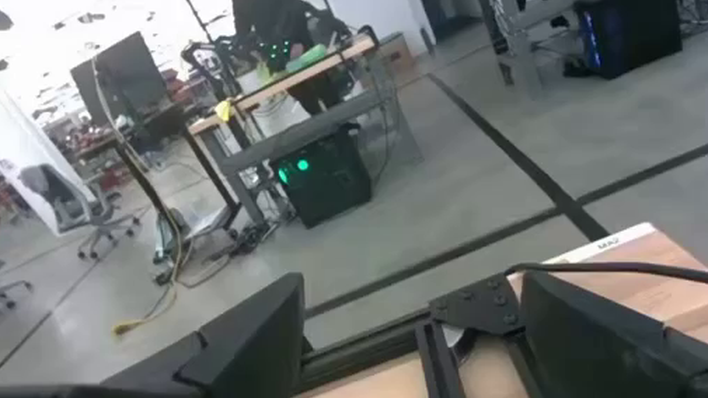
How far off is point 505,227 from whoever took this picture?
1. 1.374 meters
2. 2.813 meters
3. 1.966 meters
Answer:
3
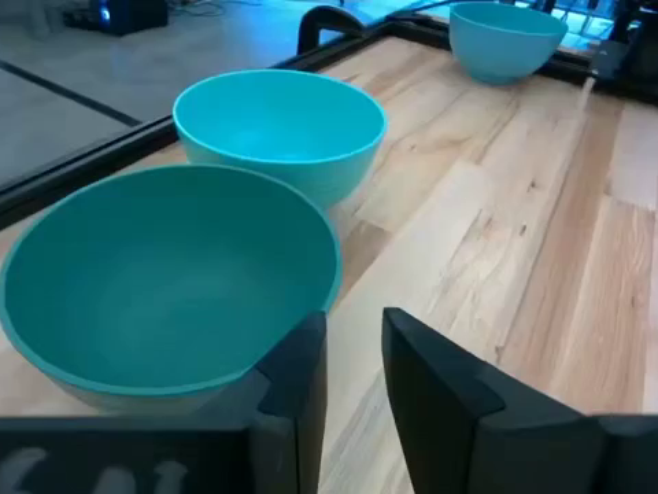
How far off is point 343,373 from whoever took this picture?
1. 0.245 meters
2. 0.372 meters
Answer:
1
